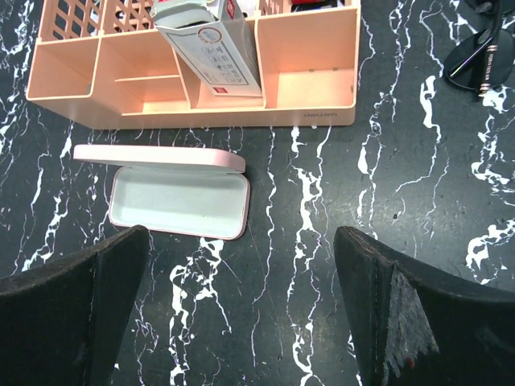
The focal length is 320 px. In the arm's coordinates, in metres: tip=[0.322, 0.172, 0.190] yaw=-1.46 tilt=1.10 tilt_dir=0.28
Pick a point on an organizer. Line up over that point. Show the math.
Organizer: at (106, 71)
Spot straight below the gripper: (300, 244)
Gap right in the picture ≈ -0.174 m
Gap up in the picture ≈ 0.169 m
Picture right, in the arm's axes = (cos(yaw), sin(yaw)) = (cos(-1.46), sin(-1.46)) = (0.111, -0.994)
Picture up, in the arm's axes = (-sin(yaw), cos(yaw)) = (0.994, 0.111)
Move = gap right · picture right + gap up · picture up = -0.174 · (0.111, -0.994) + 0.169 · (0.994, 0.111) = (0.149, 0.192) m
Goal = tip + move = (0.322, 0.172) + (0.149, 0.192) = (0.471, 0.364) m
Length of the move = √(0.149² + 0.192²) = 0.243 m
Already lined up (within 0.02 m)? 0.243 ≥ 0.02, so no
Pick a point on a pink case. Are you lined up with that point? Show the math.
Pink case: at (187, 190)
Spot straight below the gripper: (300, 244)
Gap right in the picture ≈ -0.124 m
Gap up in the picture ≈ 0.061 m
Picture right, in the arm's axes = (cos(yaw), sin(yaw)) = (cos(-1.46), sin(-1.46)) = (0.111, -0.994)
Picture up, in the arm's axes = (-sin(yaw), cos(yaw)) = (0.994, 0.111)
Move = gap right · picture right + gap up · picture up = -0.124 · (0.111, -0.994) + 0.061 · (0.994, 0.111) = (0.047, 0.130) m
Goal = tip + move = (0.322, 0.172) + (0.047, 0.130) = (0.369, 0.302) m
Length of the move = √(0.047² + 0.130²) = 0.138 m
Lined up (within 0.02 m)? 0.138 ≥ 0.02, so no
